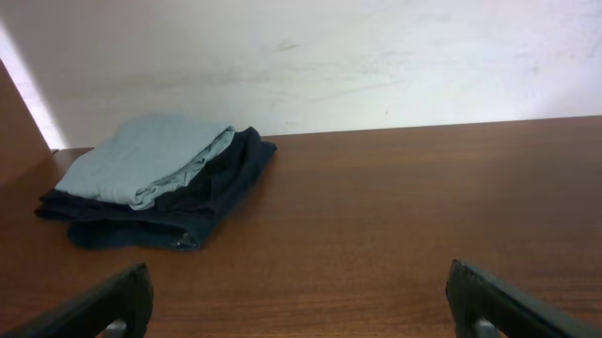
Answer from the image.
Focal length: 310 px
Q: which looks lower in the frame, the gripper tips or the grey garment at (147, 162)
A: In the frame, the gripper tips appear lower than the grey garment at (147, 162).
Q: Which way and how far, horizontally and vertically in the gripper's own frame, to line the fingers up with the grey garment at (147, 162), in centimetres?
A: Shift 21.0 cm to the left and 10.2 cm down.
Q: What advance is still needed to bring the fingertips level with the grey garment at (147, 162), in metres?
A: 0.304 m in the pointing direction.
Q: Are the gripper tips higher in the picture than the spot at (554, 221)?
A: No.
